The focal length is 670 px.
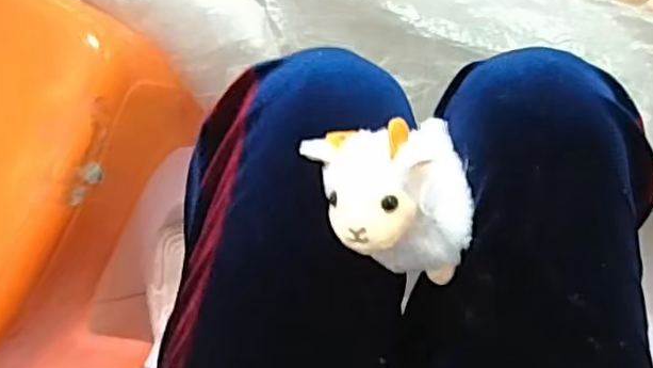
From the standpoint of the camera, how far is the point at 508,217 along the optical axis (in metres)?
0.351

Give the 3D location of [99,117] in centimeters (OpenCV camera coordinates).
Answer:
(-15.9, -5.0, 54.0)

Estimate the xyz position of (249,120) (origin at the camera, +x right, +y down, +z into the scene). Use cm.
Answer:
(-4.1, -3.8, 40.7)

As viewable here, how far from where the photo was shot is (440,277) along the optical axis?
1.225 feet

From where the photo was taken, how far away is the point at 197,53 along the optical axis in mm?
623

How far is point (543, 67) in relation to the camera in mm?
354

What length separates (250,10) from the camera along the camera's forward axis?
0.634 meters

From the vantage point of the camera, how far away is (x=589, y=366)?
353 mm

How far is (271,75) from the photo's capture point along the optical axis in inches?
16.47

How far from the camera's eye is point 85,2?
59.6 cm

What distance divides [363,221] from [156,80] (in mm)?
329

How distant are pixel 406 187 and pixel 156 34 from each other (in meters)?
0.359

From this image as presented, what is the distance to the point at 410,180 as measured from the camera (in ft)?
1.061

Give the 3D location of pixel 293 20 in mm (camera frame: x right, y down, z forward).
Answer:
(-28, -163, 684)

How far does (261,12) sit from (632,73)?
37.5 cm
